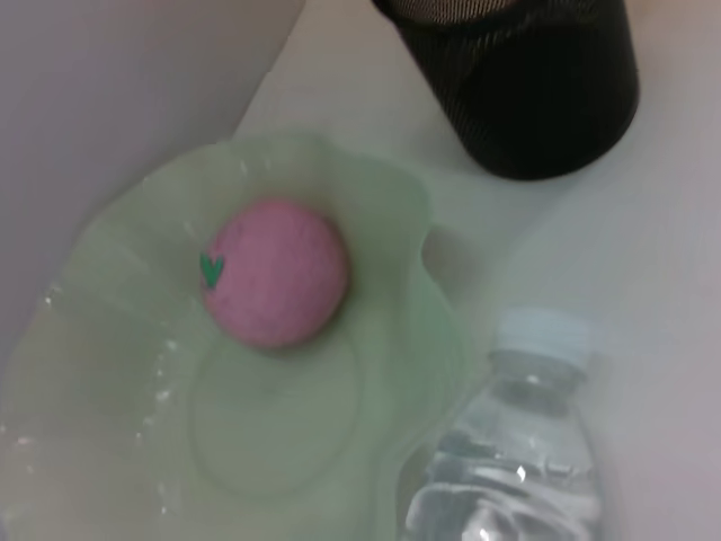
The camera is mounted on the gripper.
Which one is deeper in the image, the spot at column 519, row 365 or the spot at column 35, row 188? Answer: spot at column 35, row 188
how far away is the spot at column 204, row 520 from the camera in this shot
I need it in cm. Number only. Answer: 30.0
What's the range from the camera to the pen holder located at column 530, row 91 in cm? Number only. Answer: 24.1
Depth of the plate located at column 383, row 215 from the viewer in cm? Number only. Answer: 27.4
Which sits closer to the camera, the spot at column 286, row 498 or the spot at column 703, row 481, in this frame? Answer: spot at column 703, row 481
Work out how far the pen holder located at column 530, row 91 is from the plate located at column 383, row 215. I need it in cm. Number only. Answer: 7.2
